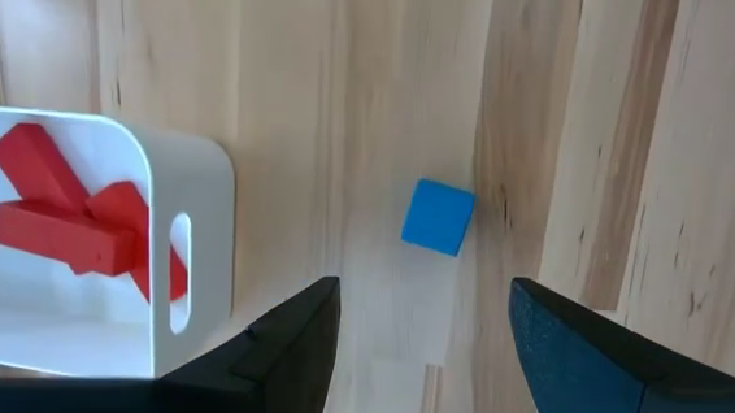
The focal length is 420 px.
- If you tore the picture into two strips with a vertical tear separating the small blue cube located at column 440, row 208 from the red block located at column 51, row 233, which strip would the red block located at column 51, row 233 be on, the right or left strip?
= left
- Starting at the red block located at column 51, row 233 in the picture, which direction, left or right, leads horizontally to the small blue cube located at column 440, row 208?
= right
